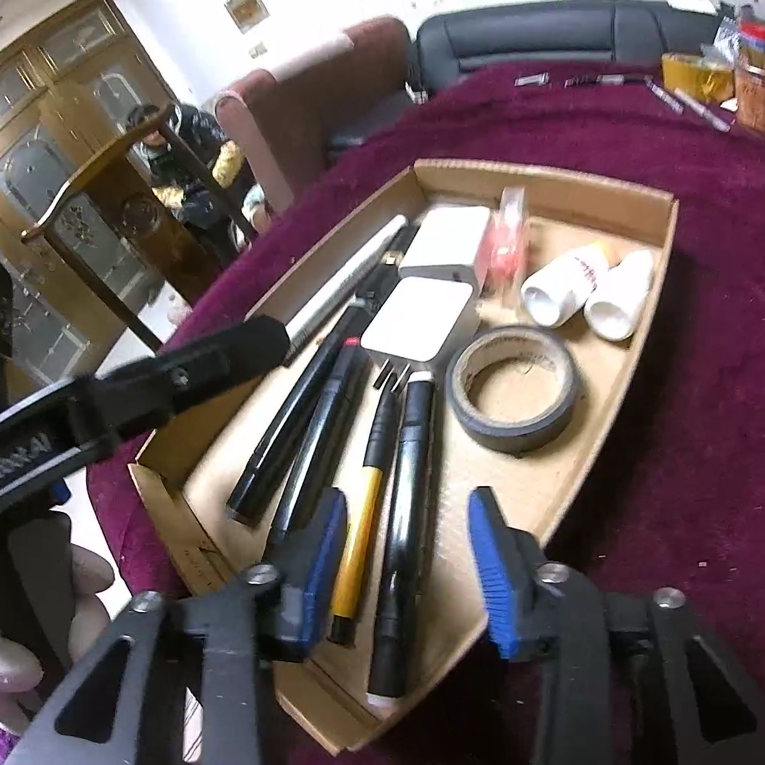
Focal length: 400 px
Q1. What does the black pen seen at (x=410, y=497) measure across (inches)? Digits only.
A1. 0.6

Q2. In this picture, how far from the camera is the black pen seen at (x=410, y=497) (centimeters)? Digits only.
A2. 15.1

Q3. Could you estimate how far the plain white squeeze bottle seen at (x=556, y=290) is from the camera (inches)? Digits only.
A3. 6.5

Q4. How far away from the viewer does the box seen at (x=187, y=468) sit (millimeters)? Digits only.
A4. 221

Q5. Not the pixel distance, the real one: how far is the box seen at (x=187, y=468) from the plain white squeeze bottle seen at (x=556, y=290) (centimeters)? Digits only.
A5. 23.2

